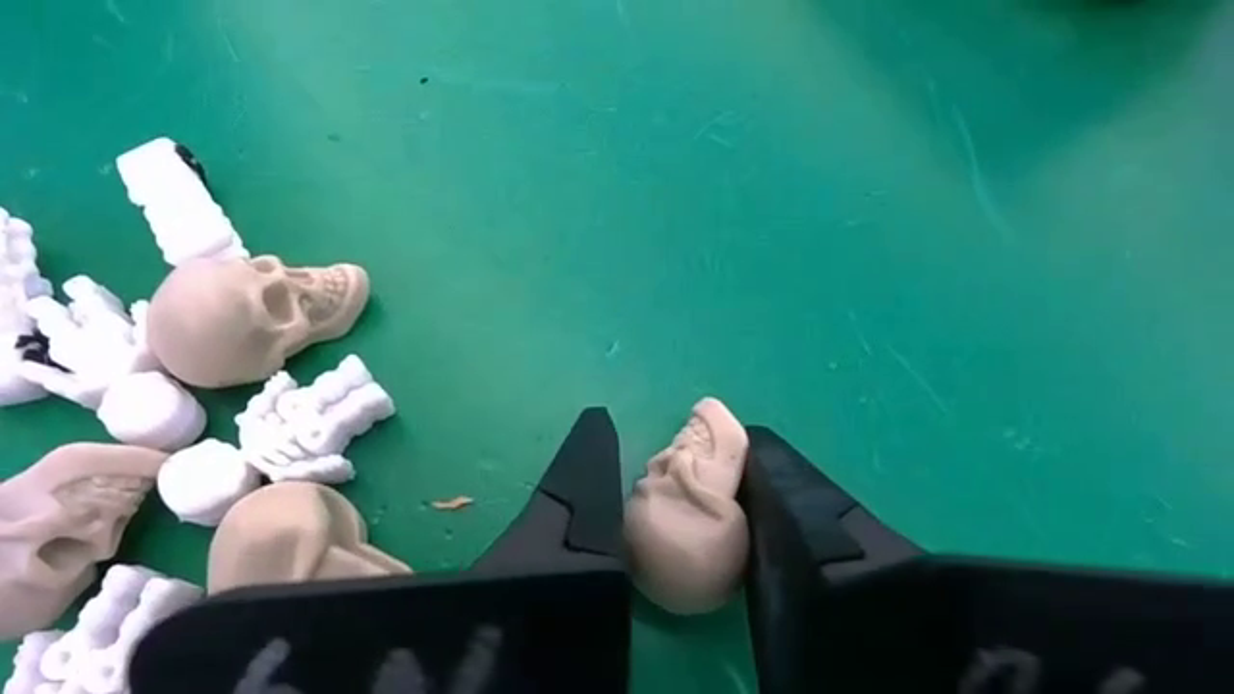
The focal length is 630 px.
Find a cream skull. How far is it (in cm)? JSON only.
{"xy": [679, 519], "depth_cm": 8.6}
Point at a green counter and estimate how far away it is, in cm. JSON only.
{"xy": [926, 230], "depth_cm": 12.5}
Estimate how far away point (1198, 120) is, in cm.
14.4
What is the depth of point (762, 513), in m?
0.079
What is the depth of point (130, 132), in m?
0.119
